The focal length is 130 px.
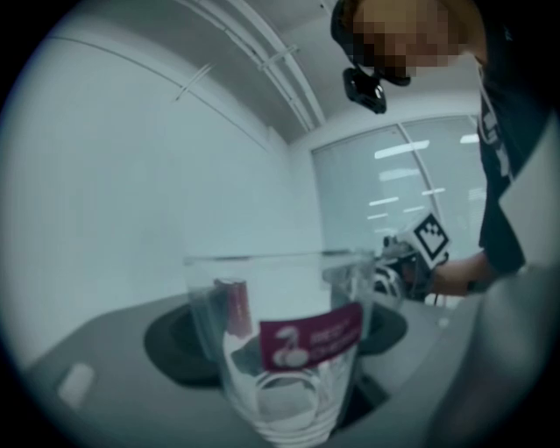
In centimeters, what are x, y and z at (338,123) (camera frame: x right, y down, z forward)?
(72.9, -125.6, 133.1)

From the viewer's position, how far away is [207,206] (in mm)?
619

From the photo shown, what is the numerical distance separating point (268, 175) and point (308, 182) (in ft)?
1.660

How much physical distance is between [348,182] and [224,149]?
44.14 inches

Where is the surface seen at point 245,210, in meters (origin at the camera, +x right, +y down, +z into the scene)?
(-0.221, -0.085, 0.838)

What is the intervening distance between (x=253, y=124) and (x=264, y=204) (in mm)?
855

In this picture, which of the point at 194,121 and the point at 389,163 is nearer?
the point at 194,121

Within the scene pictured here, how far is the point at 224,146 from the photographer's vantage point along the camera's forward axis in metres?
0.760

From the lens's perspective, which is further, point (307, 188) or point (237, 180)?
point (307, 188)

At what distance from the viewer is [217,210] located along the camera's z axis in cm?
66.8

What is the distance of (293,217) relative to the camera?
4.492ft

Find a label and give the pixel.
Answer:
(310, 342)

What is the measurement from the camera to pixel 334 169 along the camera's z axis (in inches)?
50.74

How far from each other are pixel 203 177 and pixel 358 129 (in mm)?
1637

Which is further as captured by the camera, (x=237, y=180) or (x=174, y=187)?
(x=237, y=180)

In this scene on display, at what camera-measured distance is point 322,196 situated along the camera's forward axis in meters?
1.313

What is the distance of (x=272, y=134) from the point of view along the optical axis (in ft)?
4.426

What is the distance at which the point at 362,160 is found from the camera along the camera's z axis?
113.5cm
